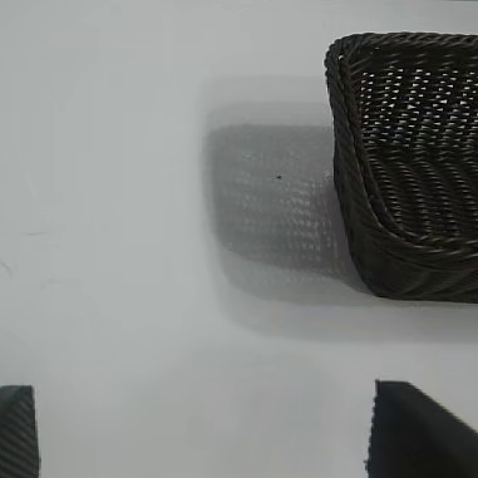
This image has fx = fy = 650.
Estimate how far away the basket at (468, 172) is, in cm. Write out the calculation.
Real size: about 18.6 cm
Edge pixels: (464, 35), (464, 300)
Apparent size = 300 - 35 = 265 px
Depth = focal length * real size / apparent size = 650 * 18.6 / 265 = 45.6 cm
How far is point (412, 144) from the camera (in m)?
0.507
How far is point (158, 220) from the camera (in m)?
0.468
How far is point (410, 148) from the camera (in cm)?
50.9
